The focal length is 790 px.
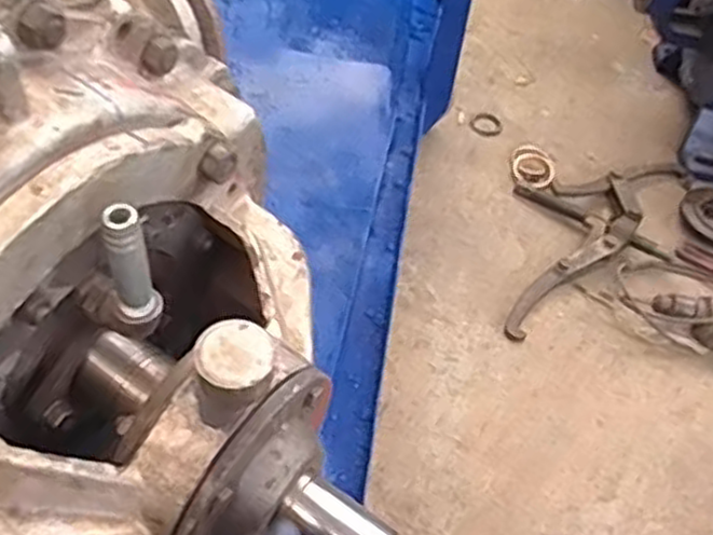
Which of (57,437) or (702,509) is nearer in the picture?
(57,437)

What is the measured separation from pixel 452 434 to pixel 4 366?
0.723 m

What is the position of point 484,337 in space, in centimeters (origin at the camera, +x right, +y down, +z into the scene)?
(19.1, 10.5, 119.9)

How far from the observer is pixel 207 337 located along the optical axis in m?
0.426

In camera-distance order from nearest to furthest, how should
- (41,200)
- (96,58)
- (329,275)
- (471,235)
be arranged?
(41,200) → (96,58) → (329,275) → (471,235)

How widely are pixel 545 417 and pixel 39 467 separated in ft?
2.704

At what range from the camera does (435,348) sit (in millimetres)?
1171

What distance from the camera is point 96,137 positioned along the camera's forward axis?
1.485 ft

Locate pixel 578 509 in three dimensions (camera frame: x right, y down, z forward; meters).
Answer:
(0.285, 0.313, 1.026)

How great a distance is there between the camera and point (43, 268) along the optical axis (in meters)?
0.432

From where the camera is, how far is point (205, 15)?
769mm

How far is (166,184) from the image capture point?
501 mm

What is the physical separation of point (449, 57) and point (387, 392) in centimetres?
50.8

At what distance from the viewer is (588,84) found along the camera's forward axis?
5.520ft

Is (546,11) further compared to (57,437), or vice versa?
(546,11)

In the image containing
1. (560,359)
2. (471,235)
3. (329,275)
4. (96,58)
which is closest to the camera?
(96,58)

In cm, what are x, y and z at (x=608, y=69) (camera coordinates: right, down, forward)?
(52.7, -41.3, 173.0)

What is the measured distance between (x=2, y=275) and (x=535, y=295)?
0.961 meters

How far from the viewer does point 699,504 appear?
1058mm

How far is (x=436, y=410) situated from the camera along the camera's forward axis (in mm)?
1096

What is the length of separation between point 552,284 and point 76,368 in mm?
902

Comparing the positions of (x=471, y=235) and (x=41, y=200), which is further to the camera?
(x=471, y=235)

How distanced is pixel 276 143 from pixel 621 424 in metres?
0.614
